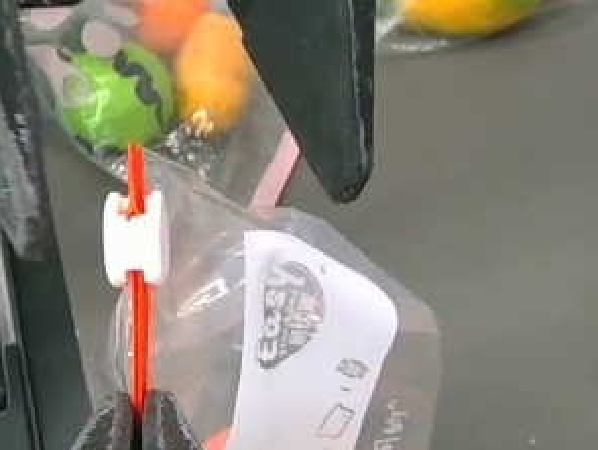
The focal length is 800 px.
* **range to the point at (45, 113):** 558 mm
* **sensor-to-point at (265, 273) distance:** 187 mm
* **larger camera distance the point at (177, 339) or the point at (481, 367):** the point at (481, 367)
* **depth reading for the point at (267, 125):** 600 mm
